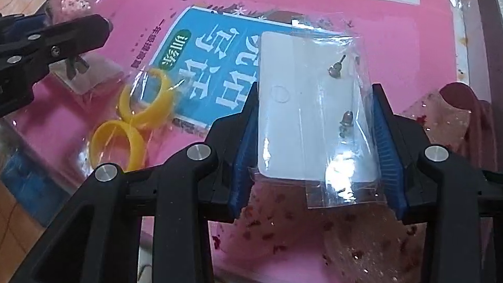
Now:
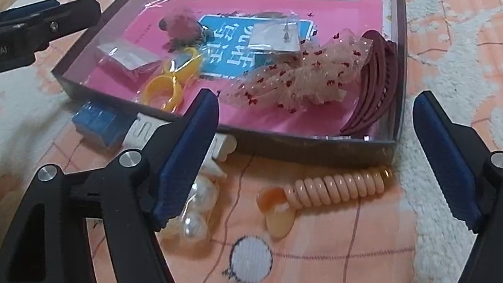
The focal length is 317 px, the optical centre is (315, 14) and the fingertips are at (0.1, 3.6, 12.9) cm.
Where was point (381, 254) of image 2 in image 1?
out of view
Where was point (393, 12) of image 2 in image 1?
[472, 34]
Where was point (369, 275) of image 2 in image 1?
out of view
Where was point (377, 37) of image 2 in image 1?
[469, 98]
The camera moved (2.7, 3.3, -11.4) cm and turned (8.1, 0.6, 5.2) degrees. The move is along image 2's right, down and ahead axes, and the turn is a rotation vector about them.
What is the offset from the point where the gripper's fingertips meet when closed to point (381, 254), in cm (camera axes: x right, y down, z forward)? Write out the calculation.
Match in image 1: out of view, so can't triangulate
Estimated depth ≈ 13.2 cm
Right of the camera ≈ 3.5 cm
Down from the camera ≈ 13.0 cm
Offset = (right, down, depth) − fingertips = (3.5, 13.0, 13.2) − (0.1, 3.6, 12.9) = (3.4, 9.4, 0.3) cm
Between the fingers? no
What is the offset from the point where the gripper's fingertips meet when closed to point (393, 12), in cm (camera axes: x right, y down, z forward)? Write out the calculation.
Match in image 1: (472, 34)
Lens distortion: too large to triangulate
Estimated depth ≈ 29.5 cm
Right of the camera = (x − centre x) × depth / focal length = (393 − 315) × 29.5 / 317 = 7.3 cm
Down from the camera = (y − centre y) × depth / focal length = (12 − 14) × 29.5 / 317 = -0.2 cm
Offset = (right, down, depth) − fingertips = (7.3, -0.2, 29.5) − (0.1, 3.6, 12.9) = (7.2, -3.8, 16.6) cm
Between the fingers? no
